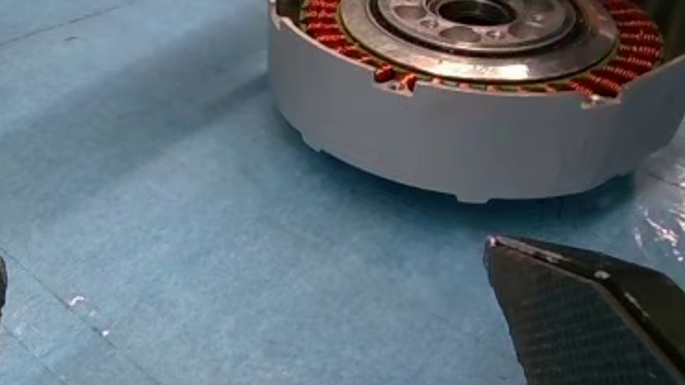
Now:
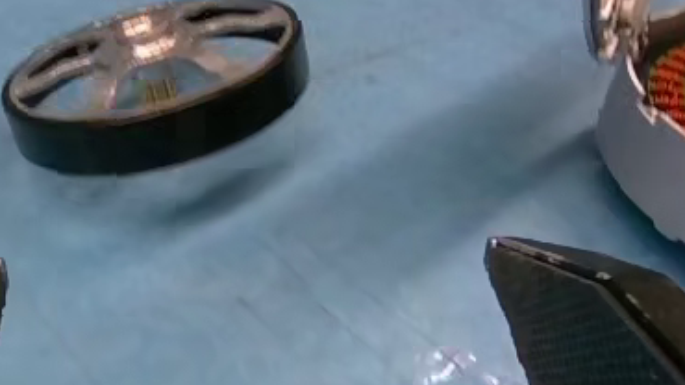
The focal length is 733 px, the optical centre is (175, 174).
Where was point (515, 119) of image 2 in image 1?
[208, 63]
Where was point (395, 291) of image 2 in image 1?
[30, 239]
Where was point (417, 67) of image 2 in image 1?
[121, 25]
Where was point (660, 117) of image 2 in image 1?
[284, 21]
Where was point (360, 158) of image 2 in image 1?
[32, 113]
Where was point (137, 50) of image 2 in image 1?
out of view
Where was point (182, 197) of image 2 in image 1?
out of view
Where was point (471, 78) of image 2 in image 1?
[174, 30]
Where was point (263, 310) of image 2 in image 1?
out of view
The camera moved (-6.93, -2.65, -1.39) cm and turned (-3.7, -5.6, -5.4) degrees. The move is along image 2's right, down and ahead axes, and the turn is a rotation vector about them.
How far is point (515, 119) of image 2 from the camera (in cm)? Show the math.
Same point in image 1: (208, 63)
Lens distortion: small
Without the rotation = (208, 63) rotated by (3.7, 5.6, 5.4) degrees = (294, 20)
Disparity in x = 294 - 515 = -221 px
Pixels from centre = 294 - 175 = 119 px
Depth = (focal length × move right - pixels from centre × move ahead) / disparity = (733 × (-6.93) - 119 × (-1.39)) / (-221) = (-5079.69 - (-165.41)) / (-221) = -4914.28 / (-221) = 22.2 cm
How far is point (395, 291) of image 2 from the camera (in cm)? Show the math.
Same point in image 1: (30, 239)
Lens distortion: small
Without the rotation = (30, 239) rotated by (3.7, 5.6, 5.4) degrees = (100, 181)
Disparity in x = 100 - 395 = -295 px
Pixels from centre = 100 - 175 = -75 px
Depth = (focal length × move right - pixels from centre × move ahead) / disparity = (733 × (-6.93) - (-75) × (-1.39)) / (-295) = (-5079.69 - 104.25) / (-295) = -5183.94 / (-295) = 17.6 cm
